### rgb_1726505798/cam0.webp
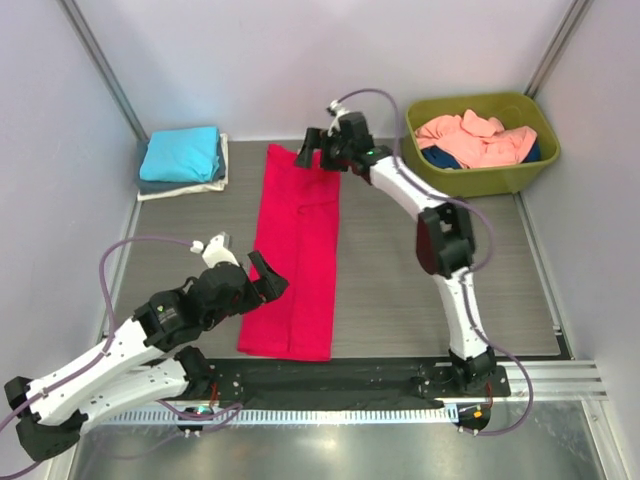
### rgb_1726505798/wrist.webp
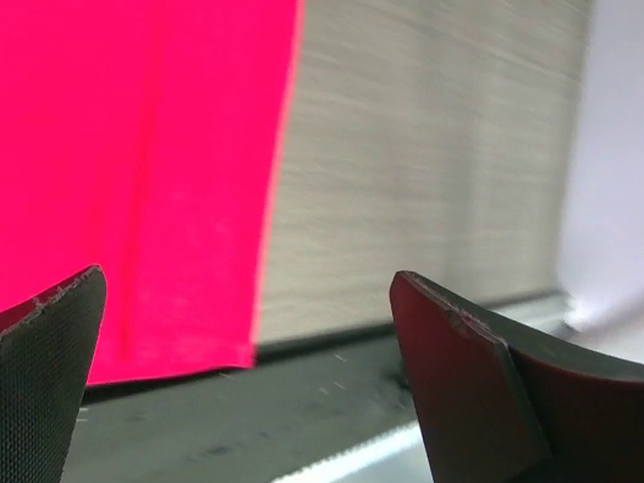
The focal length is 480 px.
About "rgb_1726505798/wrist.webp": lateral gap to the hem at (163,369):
0.062 m left.
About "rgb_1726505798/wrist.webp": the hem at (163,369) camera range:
0.323 m.
